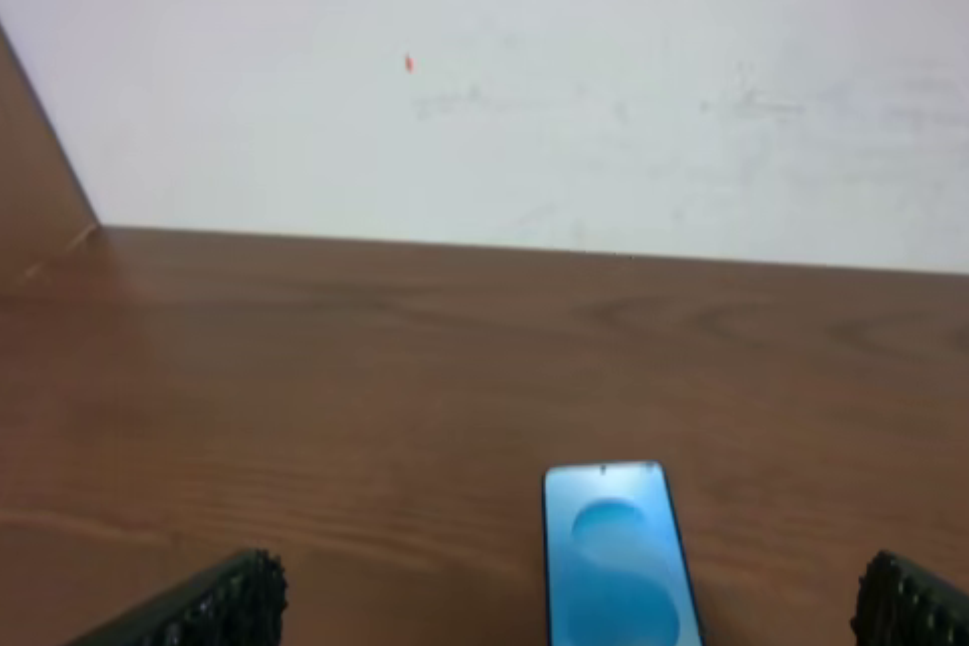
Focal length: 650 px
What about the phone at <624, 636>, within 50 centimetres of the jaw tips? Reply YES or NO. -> YES
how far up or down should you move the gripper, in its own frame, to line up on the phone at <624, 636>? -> 18.7 centimetres down
